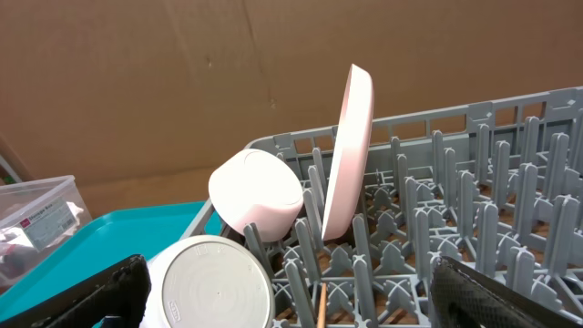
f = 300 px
Depth to the surface at <558, 168>, please. 32.2 cm from the camera.
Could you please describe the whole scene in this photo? A grey plastic dish rack with rows of upright prongs holds a pale pink cup and a pale pink plate standing on edge, with another round, pale item at the front. To the left are a teal surface and a clear plastic container, and a plain brown surface fills the background. Two dark gripper fingers show at the lower edges of the photo.
Depth reading at the label at <41, 217>? It's 47.8 cm away.
Q: distance between the label at <41, 217> and the surface at <68, 27>? My estimate is 39.7 cm.
Tell me how far into the scene the surface at <413, 230> sits, measured from the camera. Around 32.1 cm.
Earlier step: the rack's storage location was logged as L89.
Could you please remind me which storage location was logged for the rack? The storage location logged for the rack was L89.
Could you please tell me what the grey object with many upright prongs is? A dish rack
